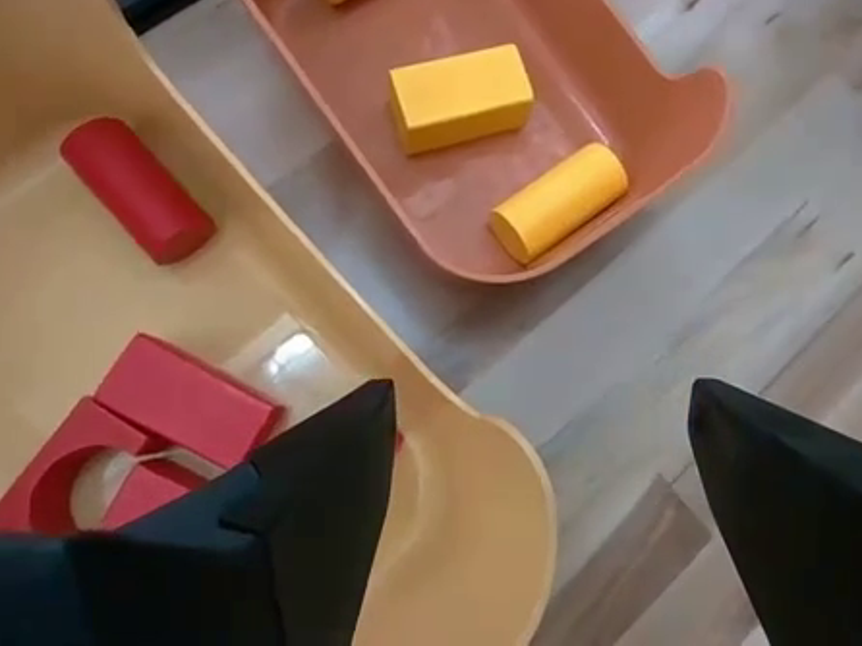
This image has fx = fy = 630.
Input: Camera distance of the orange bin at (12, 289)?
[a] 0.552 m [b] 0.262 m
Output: b
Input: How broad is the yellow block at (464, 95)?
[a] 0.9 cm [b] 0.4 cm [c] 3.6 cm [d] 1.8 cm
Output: c
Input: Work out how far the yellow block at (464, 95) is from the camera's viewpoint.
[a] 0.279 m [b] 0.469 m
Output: a
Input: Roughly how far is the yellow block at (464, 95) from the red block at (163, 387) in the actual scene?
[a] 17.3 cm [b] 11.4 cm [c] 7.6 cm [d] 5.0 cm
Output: a
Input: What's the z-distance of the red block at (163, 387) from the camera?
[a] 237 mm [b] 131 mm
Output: a
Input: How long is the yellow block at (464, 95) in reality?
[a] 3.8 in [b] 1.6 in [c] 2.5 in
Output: c
